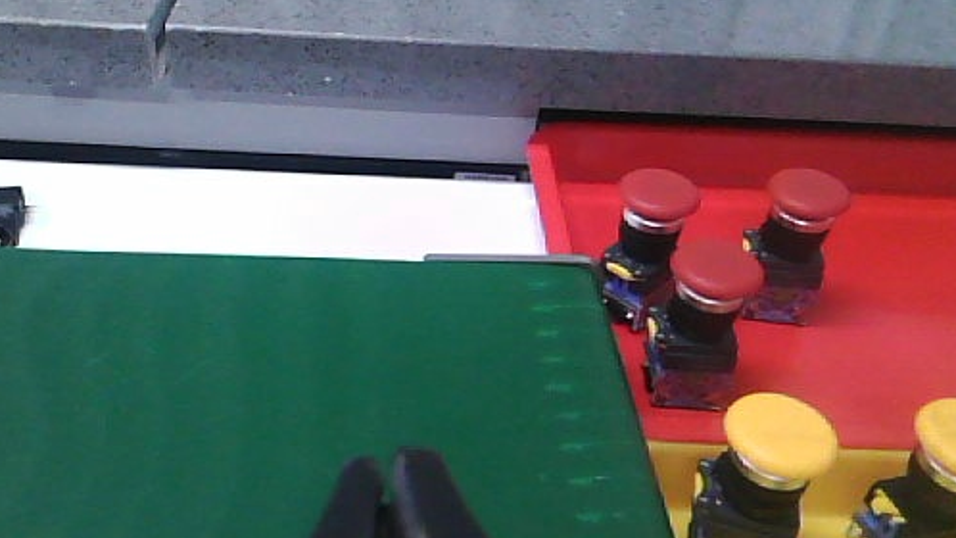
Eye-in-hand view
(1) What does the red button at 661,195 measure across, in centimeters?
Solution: 3.6
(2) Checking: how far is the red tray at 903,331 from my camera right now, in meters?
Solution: 0.491
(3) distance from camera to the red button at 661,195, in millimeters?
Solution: 446
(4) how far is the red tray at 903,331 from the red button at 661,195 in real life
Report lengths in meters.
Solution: 0.159
